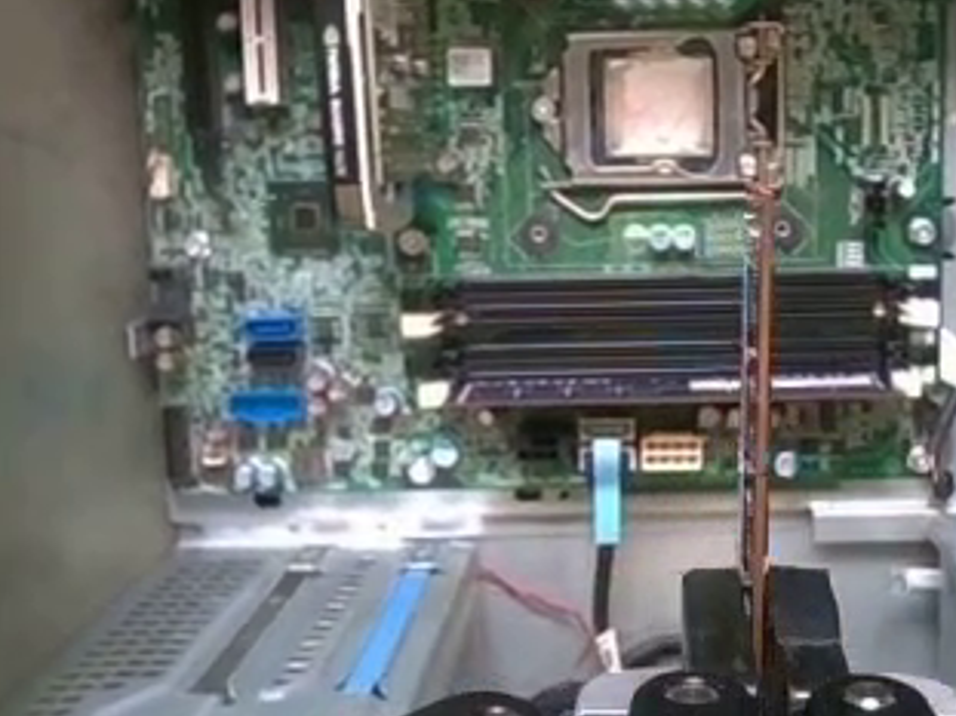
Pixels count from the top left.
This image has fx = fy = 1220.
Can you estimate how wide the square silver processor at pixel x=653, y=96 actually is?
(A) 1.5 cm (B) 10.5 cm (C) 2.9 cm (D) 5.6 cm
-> (D) 5.6 cm
